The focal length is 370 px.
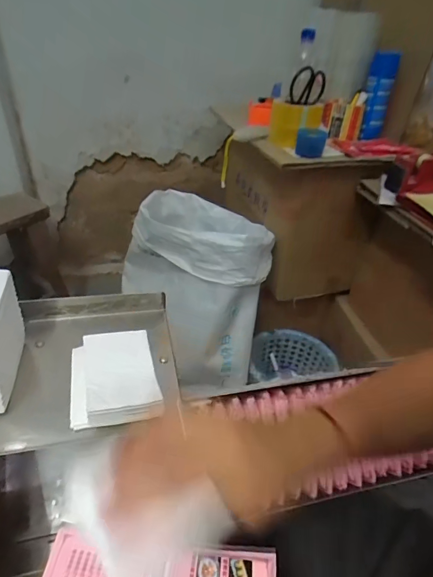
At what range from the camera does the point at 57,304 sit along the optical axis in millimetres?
449

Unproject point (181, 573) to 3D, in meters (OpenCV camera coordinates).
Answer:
(-0.023, 0.190, 0.245)

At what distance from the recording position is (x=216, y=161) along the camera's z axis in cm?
151.7

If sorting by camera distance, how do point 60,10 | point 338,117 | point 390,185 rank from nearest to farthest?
point 390,185 → point 338,117 → point 60,10

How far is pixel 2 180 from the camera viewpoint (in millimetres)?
1295

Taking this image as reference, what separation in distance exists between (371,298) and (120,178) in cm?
105.2

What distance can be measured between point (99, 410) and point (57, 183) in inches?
52.85

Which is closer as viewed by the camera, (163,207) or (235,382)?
(235,382)

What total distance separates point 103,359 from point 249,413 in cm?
17.1

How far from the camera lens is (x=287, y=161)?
2.611ft

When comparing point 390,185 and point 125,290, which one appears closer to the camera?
point 390,185

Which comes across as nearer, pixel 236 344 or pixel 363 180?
pixel 363 180

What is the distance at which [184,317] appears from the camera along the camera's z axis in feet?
2.871

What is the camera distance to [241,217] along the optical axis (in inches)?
42.91

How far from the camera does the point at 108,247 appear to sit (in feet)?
5.570

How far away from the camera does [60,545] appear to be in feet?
0.881

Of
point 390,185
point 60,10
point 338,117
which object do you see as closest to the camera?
point 390,185

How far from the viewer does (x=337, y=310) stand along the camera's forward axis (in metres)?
1.209

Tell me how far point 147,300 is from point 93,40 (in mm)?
1012

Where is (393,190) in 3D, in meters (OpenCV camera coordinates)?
(0.396, -0.220, 0.825)

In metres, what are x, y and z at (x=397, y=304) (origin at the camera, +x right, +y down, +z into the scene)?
(0.576, 0.050, 1.173)

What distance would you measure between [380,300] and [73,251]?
1252 millimetres

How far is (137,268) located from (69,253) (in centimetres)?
71.9
